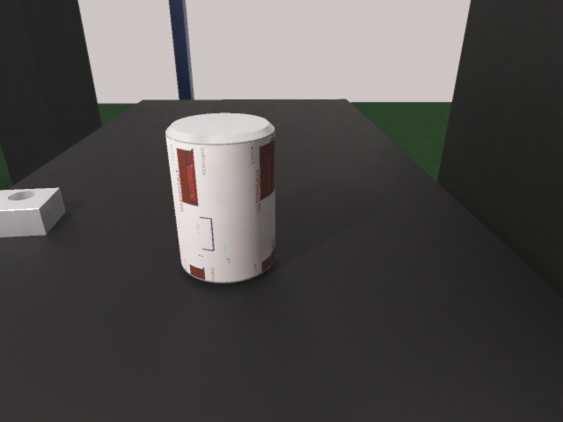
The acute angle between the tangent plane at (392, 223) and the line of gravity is 90 degrees.
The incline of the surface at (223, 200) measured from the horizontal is 90 degrees.
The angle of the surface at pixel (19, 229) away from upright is 0 degrees.
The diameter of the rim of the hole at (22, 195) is 23 millimetres.
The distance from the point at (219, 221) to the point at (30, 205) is 200 millimetres.
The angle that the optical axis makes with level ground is 26 degrees.
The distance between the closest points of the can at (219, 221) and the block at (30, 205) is 136 millimetres.
